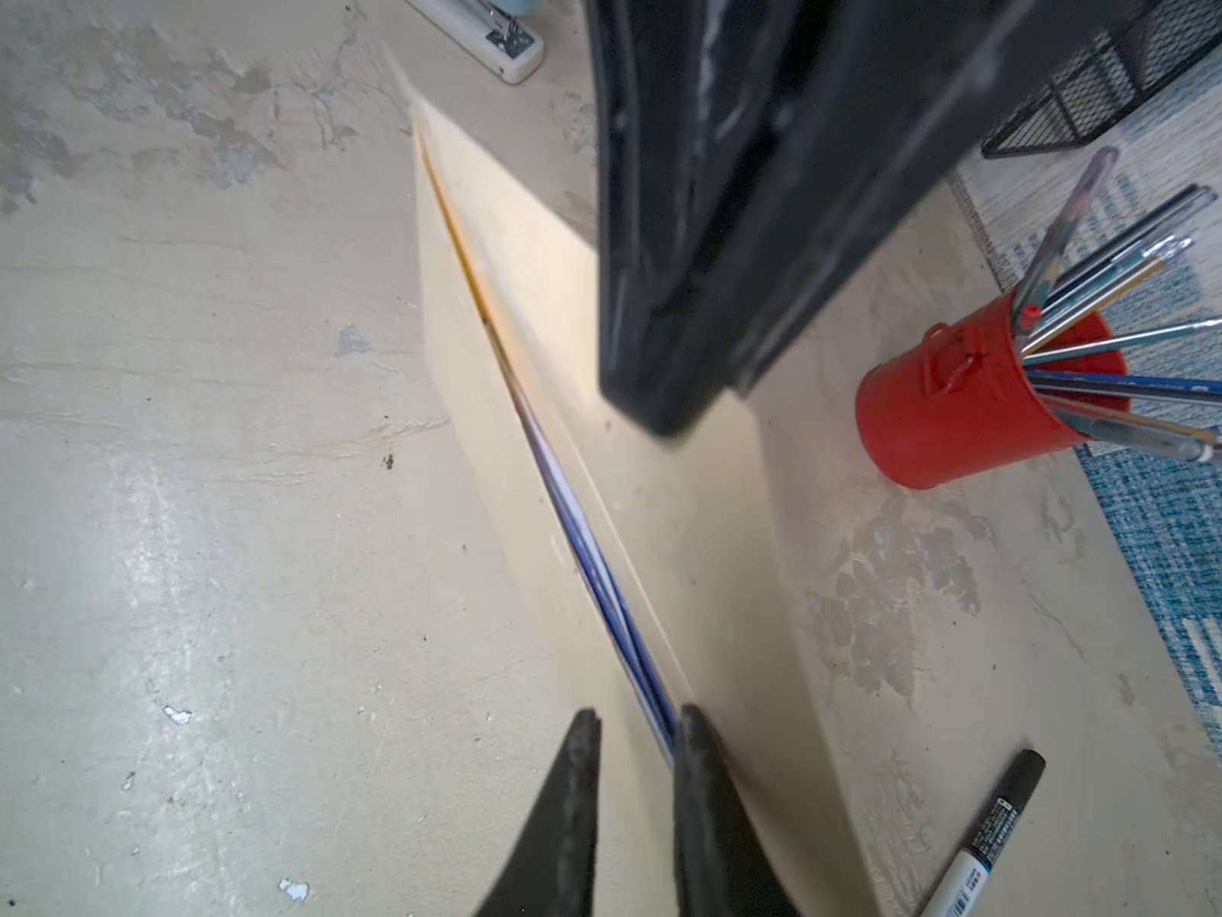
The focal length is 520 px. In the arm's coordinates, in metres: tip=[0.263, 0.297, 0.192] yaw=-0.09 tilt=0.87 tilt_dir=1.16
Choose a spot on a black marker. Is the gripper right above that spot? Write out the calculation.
Black marker: at (981, 835)
Going straight down, the gripper lands at: (513, 689)
Offset right in the image ≈ 0.287 m
Offset up in the image ≈ -0.080 m
Image right, in the arm's axes = (cos(yaw), sin(yaw)) = (cos(-0.09), sin(-0.09)) = (0.996, -0.090)
Image up, in the arm's axes = (-sin(yaw), cos(yaw)) = (0.090, 0.996)
Move = offset right × image right + offset up × image up = 0.287 × (0.996, -0.090) + (-0.080) × (0.090, 0.996) = (0.279, -0.106) m
Goal = tip + move = (0.263, 0.297) + (0.279, -0.106) = (0.542, 0.191) m
Length of the move = √(0.279² + (-0.106)²) = 0.298 m
Lined up (within 0.02 m)? 0.298 ≥ 0.02, so no
